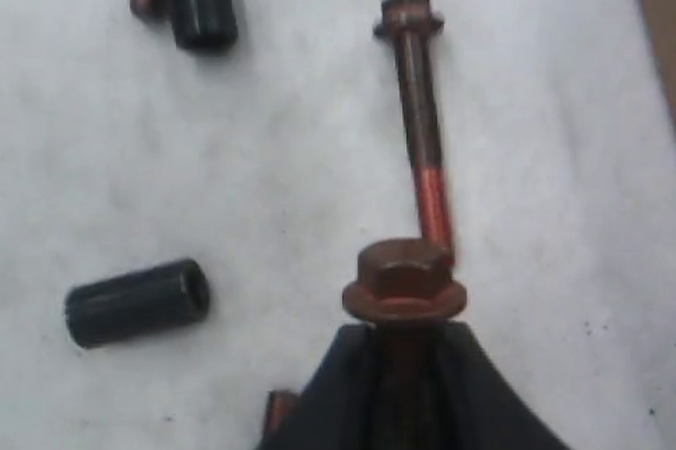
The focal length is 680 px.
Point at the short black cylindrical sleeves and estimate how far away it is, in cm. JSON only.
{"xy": [136, 302], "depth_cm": 18.9}
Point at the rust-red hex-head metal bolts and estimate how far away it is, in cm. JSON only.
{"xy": [422, 116], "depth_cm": 19.1}
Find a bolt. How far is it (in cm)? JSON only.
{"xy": [405, 285], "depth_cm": 10.2}
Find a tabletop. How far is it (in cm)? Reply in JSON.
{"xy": [233, 160], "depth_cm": 20.5}
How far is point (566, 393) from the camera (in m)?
0.19
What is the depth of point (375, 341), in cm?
10.6
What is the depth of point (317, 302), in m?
0.20
